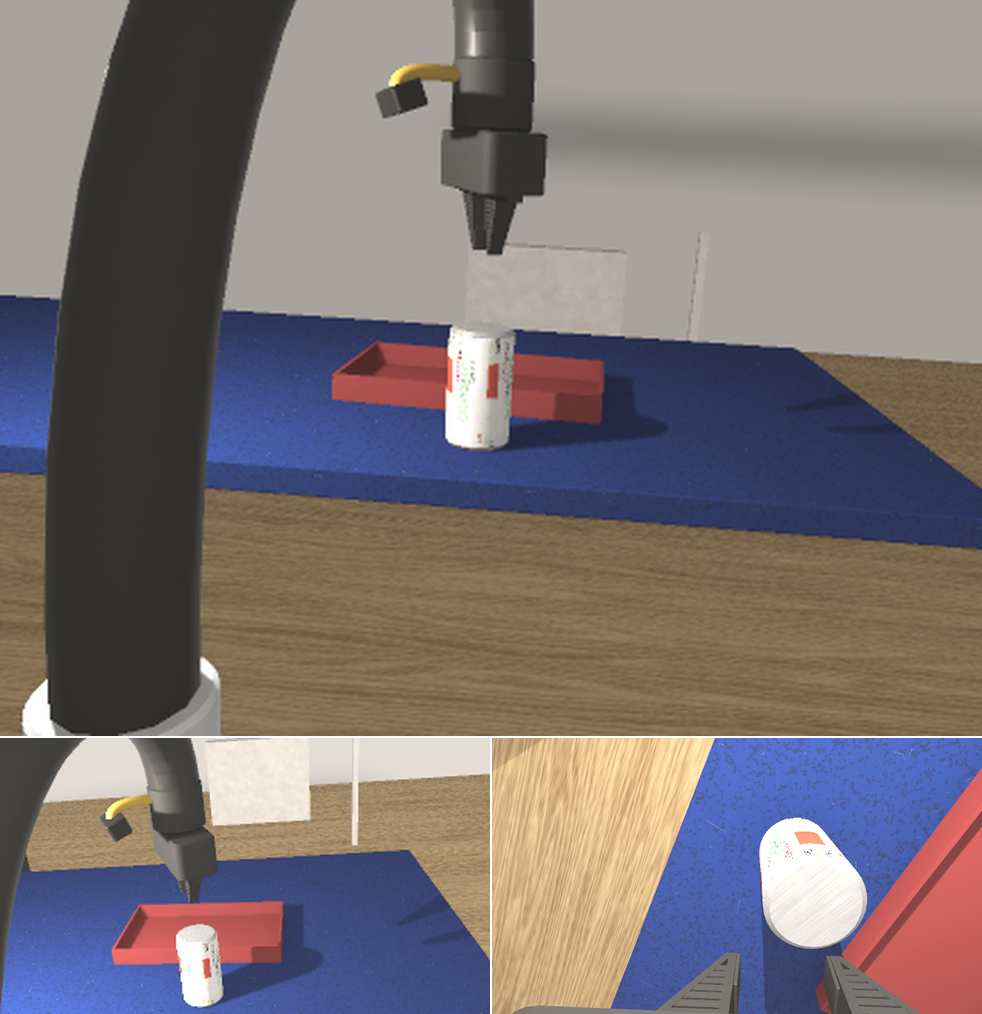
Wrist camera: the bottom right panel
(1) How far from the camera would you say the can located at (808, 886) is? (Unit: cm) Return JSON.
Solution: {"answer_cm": 21.3}
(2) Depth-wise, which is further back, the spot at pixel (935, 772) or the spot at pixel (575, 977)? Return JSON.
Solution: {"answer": "spot at pixel (575, 977)"}
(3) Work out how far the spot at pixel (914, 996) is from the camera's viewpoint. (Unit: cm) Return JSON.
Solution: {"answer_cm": 38.2}
